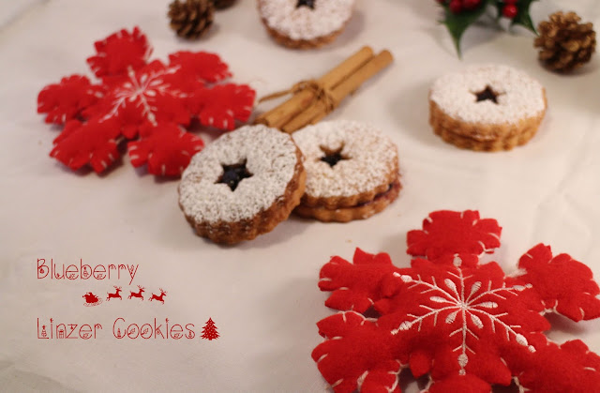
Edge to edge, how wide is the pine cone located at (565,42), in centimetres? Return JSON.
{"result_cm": 3.1}
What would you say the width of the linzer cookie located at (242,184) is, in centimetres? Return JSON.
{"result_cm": 6.1}
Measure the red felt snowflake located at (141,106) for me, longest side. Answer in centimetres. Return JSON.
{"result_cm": 11.5}
